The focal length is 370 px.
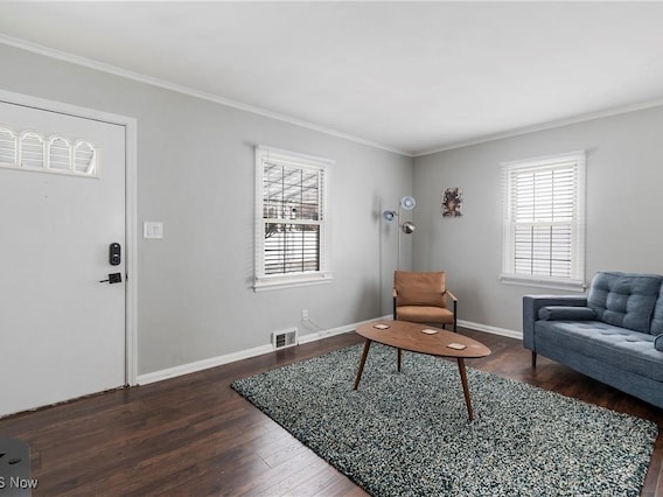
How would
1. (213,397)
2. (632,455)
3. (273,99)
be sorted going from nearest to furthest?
(632,455)
(213,397)
(273,99)

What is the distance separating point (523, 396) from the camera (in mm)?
2750

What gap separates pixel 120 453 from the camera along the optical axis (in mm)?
2176

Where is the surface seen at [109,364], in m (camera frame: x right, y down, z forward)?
(-1.74, 0.91, 2.99)

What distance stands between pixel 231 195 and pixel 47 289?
1594mm

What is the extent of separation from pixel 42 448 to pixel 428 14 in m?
3.39

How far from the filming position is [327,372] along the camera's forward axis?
3245 millimetres

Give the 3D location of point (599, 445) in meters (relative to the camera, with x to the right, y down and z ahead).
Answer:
(1.57, 1.15, 2.12)

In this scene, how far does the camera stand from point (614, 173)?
3.59 meters

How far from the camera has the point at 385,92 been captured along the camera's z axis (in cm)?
329

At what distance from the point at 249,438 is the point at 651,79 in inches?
159

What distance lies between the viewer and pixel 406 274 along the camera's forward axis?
4.62m

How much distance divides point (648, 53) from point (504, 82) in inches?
36.6

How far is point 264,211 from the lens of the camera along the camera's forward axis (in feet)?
12.8

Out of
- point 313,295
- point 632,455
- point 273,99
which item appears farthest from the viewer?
point 313,295

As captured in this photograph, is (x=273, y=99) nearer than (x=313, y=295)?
Yes

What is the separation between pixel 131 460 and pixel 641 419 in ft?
10.5

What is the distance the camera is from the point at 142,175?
3.10 meters

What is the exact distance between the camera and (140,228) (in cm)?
310

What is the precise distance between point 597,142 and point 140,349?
4.71m

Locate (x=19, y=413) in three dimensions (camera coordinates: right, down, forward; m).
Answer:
(-2.12, 1.12, 2.62)

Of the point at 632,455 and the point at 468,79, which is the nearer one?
the point at 632,455
